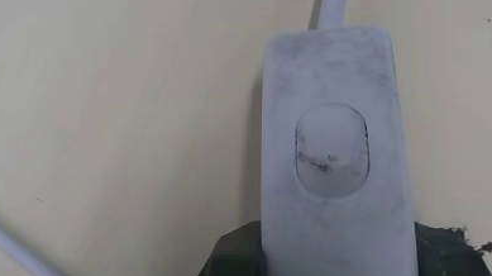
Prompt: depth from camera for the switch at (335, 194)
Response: Depth: 3 in.

